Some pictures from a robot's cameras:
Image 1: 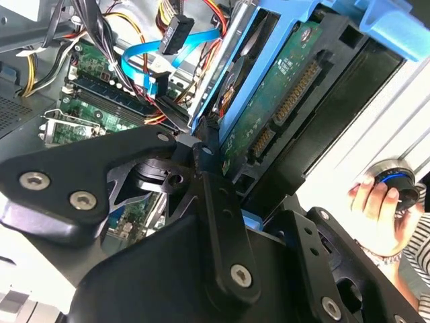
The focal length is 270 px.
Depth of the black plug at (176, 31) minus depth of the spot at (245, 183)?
1.5 in.
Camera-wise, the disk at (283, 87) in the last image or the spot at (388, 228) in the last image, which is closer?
The disk at (283, 87) in the last image.
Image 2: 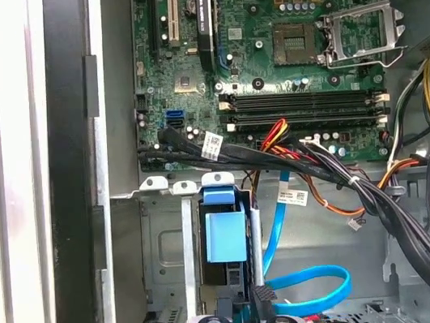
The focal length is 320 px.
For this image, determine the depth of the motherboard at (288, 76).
12.5 in.
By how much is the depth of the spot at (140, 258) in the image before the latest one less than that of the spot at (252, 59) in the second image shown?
10.2 in.
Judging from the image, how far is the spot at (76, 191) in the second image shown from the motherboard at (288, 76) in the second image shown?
9.3 in.
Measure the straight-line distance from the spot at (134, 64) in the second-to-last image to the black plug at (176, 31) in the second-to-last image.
7.8 in.
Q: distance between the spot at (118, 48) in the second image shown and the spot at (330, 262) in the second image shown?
11.2 in.
